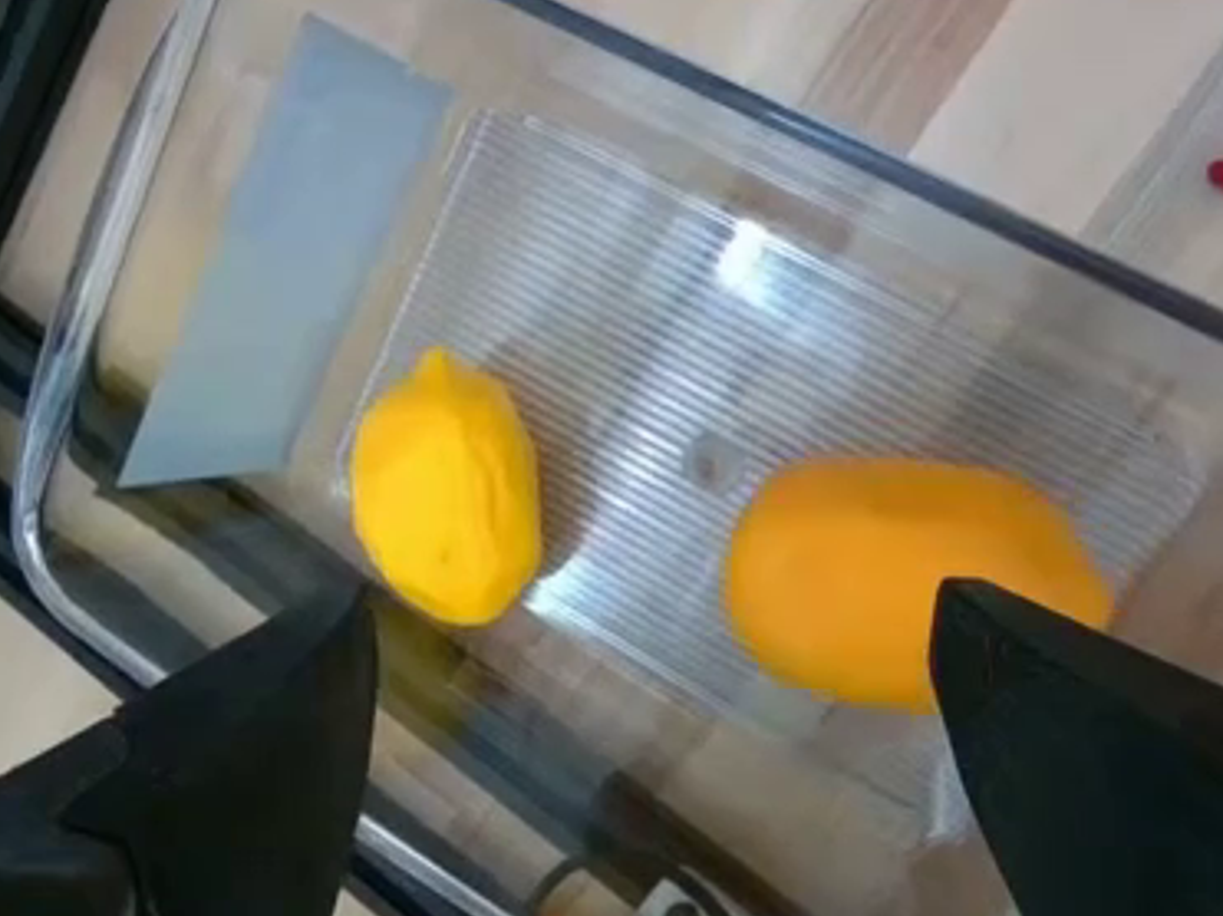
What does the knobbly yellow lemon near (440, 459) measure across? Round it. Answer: I'd say 5 centimeters.
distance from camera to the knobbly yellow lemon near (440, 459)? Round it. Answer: It's roughly 26 centimeters from the lens.
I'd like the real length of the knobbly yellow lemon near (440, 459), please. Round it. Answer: Best guess, 7 centimeters.
